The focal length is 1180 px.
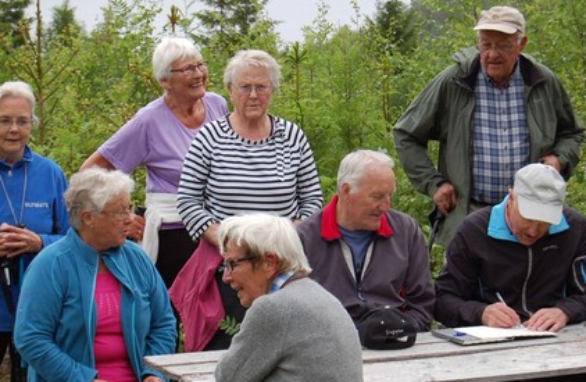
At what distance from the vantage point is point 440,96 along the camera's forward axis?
625 cm

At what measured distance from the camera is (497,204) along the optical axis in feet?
19.1

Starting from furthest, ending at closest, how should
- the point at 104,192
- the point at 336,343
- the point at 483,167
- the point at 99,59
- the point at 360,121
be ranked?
the point at 99,59
the point at 360,121
the point at 483,167
the point at 104,192
the point at 336,343

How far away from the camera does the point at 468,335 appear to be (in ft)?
17.1

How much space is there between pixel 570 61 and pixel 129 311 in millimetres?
5156

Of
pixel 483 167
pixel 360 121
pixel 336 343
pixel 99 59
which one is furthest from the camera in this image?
pixel 99 59

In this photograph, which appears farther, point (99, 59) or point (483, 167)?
point (99, 59)

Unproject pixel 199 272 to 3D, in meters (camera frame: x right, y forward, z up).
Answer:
(-0.46, 5.78, -0.40)

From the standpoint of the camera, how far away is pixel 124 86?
9.74 metres

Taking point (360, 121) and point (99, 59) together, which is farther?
point (99, 59)

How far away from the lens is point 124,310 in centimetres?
508

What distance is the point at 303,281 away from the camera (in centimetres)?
396

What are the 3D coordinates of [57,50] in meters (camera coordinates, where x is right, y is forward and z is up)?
(-2.10, 10.77, 1.25)

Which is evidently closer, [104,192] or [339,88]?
[104,192]

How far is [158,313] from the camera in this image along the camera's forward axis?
5.31 meters

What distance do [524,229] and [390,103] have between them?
15.8 feet

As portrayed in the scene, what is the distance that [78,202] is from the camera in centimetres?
503

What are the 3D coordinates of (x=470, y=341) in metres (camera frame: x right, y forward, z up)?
(0.78, 5.14, -0.66)

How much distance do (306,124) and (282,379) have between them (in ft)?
16.3

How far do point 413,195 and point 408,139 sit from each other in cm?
225

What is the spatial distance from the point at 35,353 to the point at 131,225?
27.2 inches

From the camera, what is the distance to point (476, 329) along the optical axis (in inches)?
209

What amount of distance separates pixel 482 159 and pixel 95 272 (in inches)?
86.9
